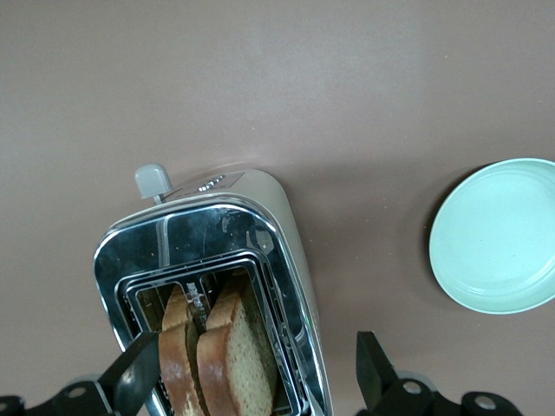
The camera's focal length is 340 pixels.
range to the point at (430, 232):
43 cm
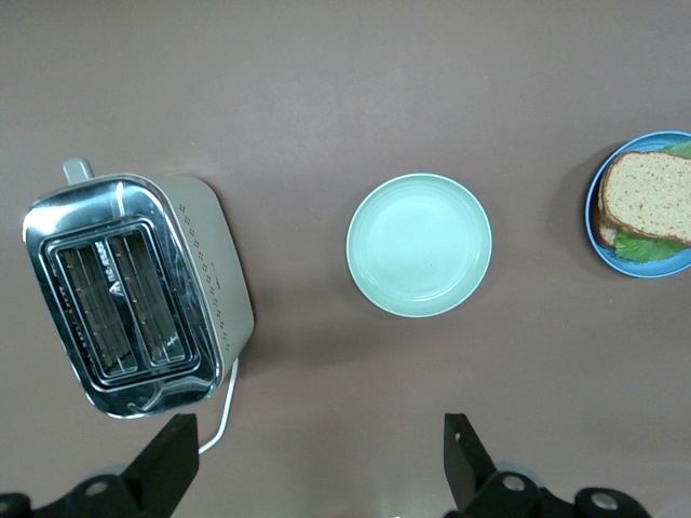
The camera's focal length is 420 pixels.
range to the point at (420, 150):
57 cm
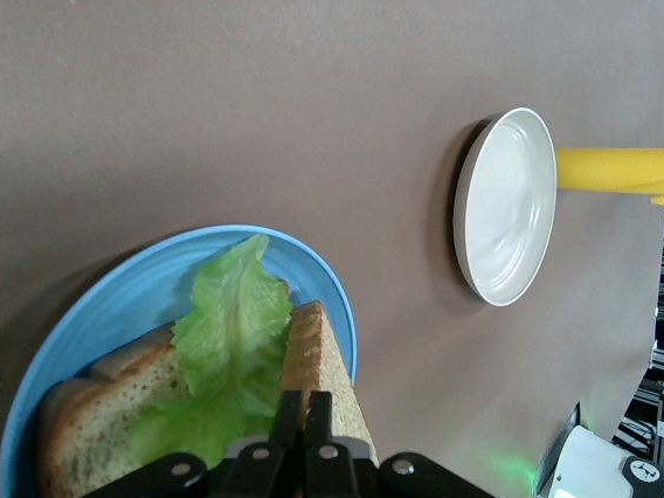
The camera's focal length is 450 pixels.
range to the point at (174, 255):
23 cm
